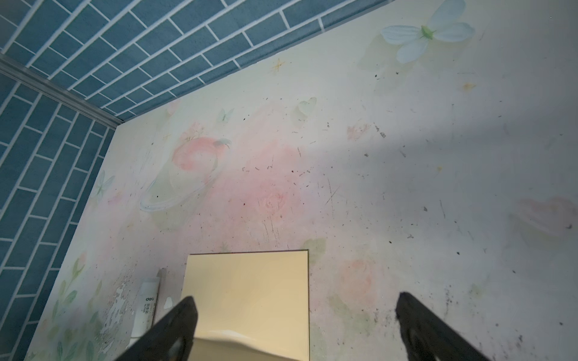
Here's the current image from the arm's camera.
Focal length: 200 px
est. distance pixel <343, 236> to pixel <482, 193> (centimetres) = 14
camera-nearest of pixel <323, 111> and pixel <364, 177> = pixel <364, 177>
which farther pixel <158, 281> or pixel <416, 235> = pixel <158, 281>
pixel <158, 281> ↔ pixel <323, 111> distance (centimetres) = 39
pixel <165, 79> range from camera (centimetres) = 56
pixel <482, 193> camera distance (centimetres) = 20
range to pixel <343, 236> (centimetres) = 25
